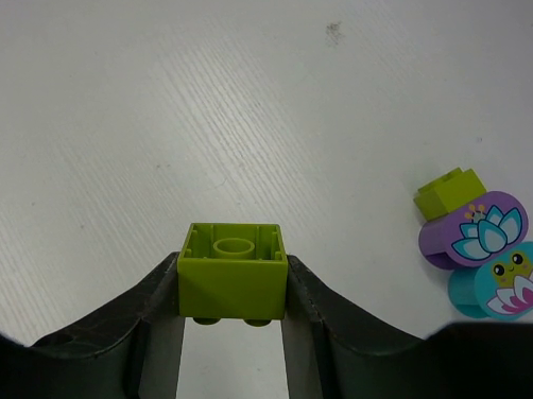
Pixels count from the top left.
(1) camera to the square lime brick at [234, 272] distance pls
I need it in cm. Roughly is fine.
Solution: 12 cm.
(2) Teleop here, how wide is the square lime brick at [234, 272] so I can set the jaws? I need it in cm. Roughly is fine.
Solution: 3 cm.
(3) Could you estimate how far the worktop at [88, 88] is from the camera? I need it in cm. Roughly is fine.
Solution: 31 cm.
